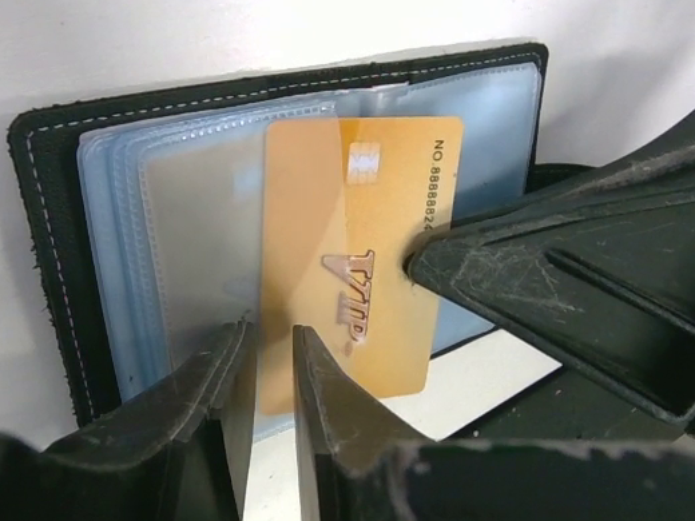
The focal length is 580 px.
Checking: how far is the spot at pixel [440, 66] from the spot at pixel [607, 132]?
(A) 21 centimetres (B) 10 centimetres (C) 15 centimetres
(B) 10 centimetres
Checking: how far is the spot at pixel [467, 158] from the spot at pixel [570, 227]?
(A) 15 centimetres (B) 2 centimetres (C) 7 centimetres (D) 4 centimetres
(D) 4 centimetres
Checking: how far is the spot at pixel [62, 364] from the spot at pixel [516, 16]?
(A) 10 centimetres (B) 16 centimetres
(B) 16 centimetres
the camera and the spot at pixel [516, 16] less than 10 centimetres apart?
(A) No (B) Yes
(A) No
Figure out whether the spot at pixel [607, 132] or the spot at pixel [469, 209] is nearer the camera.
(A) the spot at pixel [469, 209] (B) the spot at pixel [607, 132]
(A) the spot at pixel [469, 209]
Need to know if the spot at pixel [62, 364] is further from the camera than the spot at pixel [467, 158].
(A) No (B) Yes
(A) No
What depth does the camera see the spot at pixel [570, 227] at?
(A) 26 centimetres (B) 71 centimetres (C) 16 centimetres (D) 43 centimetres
(C) 16 centimetres
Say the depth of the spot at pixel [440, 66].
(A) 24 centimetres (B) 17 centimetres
(B) 17 centimetres
